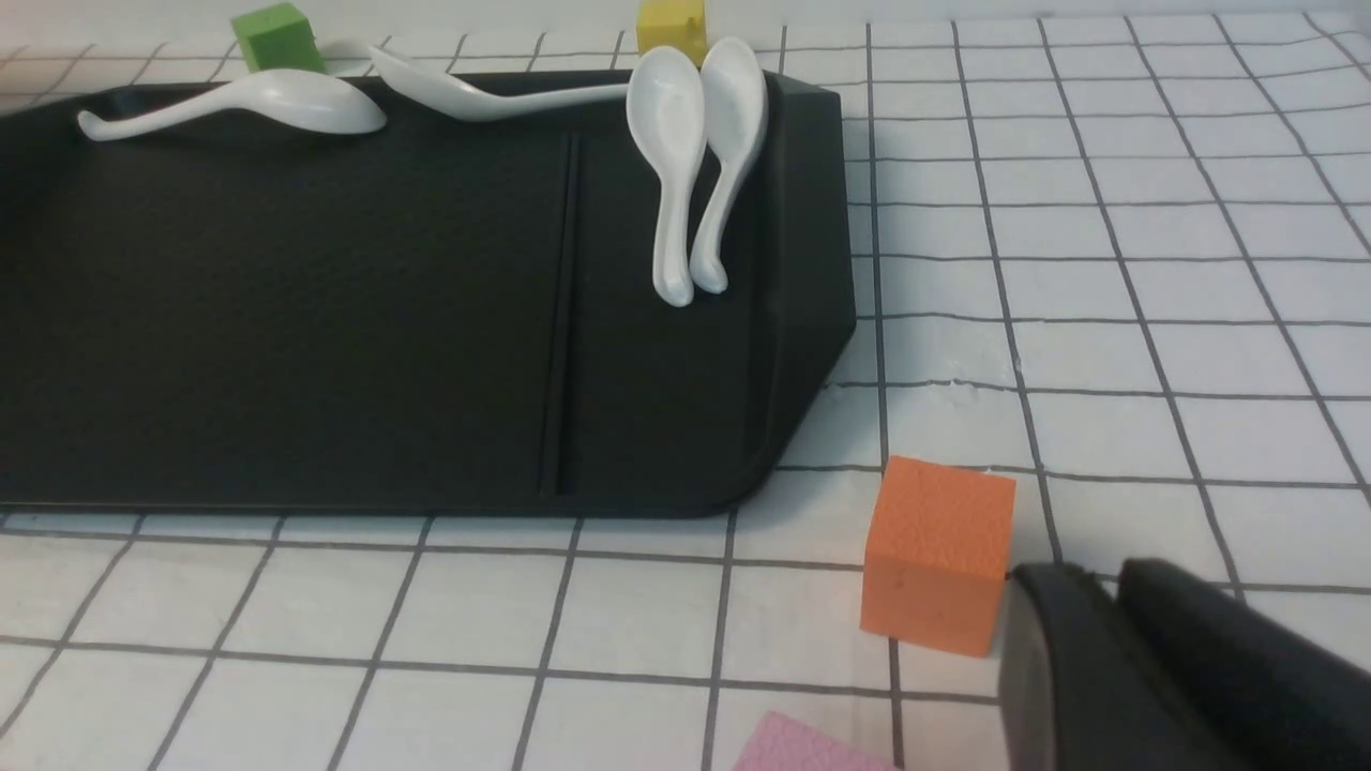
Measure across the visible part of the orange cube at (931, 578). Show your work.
Actual span ~ 4.7 cm
Edges: (919, 643), (954, 468)
Span in pixels = sqrt((954 - 919)**2 + (643 - 468)**2) = 178 px
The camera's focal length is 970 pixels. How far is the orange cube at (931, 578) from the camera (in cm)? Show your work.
Depth = focal length * actual span / span in pixels = 970 * 4.7 / 178 = 25.6 cm
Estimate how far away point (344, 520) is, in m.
0.307
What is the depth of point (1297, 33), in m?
0.505
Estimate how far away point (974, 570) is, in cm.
23.1
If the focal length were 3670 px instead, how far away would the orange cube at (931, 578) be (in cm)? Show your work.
Depth = focal length * actual span / span in pixels = 3670 * 4.7 / 178 = 96.9 cm
